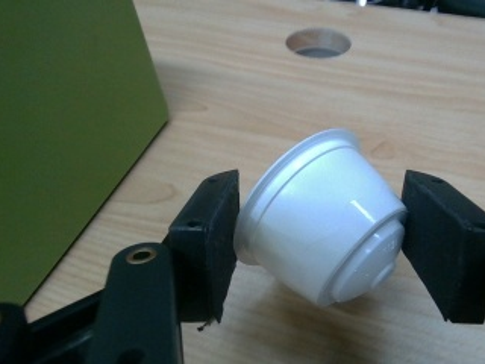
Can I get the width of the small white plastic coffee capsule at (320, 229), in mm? 38 mm.
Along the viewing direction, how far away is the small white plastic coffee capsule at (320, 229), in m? 0.077 m.
